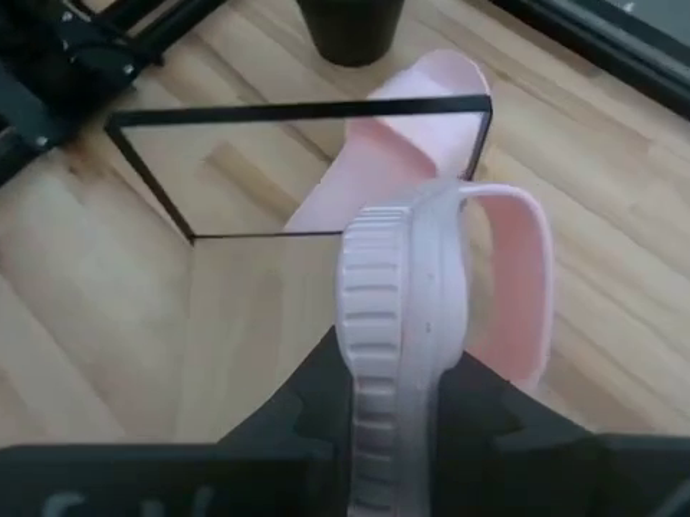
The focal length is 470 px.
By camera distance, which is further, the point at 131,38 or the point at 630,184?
the point at 131,38

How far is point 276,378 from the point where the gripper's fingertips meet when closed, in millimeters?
237

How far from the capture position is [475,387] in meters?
0.074

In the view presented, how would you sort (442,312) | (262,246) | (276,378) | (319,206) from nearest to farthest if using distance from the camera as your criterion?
1. (442,312)
2. (276,378)
3. (262,246)
4. (319,206)

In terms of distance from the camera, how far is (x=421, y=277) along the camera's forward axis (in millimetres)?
87

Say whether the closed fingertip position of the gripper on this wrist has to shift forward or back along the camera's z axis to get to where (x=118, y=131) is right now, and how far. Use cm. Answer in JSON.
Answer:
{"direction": "forward", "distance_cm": 14.4}

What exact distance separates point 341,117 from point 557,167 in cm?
26.2

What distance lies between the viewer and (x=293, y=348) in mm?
335

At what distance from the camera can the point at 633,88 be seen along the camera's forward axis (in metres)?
0.441

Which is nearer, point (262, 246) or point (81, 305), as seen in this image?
point (262, 246)

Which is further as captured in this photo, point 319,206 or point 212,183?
point 212,183

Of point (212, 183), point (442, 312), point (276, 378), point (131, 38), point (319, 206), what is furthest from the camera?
point (131, 38)

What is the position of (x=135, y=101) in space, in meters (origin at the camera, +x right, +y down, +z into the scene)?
(-0.214, -0.161, 0.473)

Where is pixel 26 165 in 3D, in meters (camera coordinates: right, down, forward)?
(-0.315, -0.092, 0.455)

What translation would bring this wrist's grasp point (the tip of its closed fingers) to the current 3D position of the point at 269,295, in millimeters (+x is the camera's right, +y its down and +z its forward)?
(-66, 8, 240)

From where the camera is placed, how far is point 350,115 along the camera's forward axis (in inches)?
9.53

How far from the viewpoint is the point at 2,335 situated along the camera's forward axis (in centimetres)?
40.0

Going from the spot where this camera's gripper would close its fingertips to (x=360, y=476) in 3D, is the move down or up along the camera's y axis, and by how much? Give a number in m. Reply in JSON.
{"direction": "down", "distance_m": 0.020}

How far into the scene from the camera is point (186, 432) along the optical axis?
33.1cm

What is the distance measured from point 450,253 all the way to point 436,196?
0.059 ft

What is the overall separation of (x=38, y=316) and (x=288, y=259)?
0.776 ft

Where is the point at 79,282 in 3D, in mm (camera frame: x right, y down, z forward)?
(-237, 21, 412)

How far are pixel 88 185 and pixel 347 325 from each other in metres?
0.441

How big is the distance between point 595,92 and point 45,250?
1.760ft

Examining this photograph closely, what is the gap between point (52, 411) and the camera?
1.233 feet

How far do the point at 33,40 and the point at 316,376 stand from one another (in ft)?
1.567

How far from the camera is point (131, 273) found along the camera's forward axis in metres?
0.411
